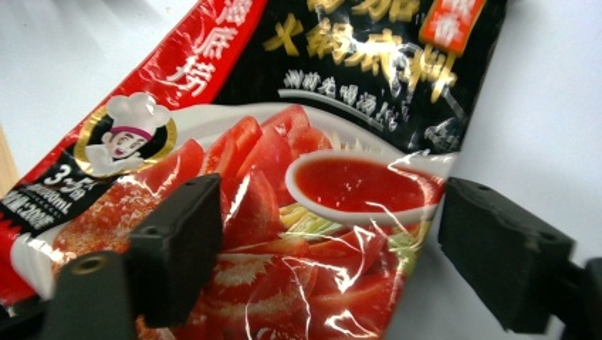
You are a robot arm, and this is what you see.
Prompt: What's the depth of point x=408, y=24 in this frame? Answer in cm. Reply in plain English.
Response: Seen from the camera, point x=408, y=24 lies at a depth of 11.7 cm.

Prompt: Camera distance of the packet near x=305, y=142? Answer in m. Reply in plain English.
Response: The estimated depth of the packet near x=305, y=142 from the camera is 0.115 m.

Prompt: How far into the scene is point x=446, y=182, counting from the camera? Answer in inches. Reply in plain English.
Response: In camera coordinates, point x=446, y=182 has a depth of 3.9 in.

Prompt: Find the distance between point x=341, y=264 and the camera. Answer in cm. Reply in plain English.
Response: Along the camera's viewing axis, point x=341, y=264 is 9.1 cm out.

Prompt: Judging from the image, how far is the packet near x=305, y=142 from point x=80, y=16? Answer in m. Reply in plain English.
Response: From the packet near x=305, y=142 to point x=80, y=16 it is 0.234 m.

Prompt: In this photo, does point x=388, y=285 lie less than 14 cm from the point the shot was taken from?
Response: Yes.

